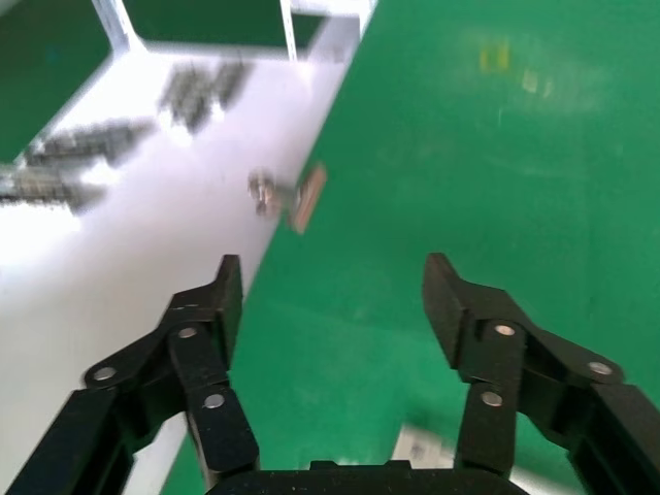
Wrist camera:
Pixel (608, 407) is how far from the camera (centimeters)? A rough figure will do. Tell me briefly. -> Pixel (608, 407) has a depth from the camera of 9 centimeters.
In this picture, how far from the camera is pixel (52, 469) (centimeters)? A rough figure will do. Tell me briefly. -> In camera coordinates, pixel (52, 469) has a depth of 8 centimeters.
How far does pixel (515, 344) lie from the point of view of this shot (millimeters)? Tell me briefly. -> In this image, the depth of pixel (515, 344) is roughly 112 millimeters.
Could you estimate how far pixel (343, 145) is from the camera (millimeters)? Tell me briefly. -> The z-distance from the camera to pixel (343, 145) is 439 millimeters.
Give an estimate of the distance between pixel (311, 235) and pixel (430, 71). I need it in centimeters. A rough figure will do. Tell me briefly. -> Straight-line distance, pixel (311, 235) to pixel (430, 71): 24 centimeters.
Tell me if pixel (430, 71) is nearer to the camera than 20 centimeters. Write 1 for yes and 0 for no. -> 0
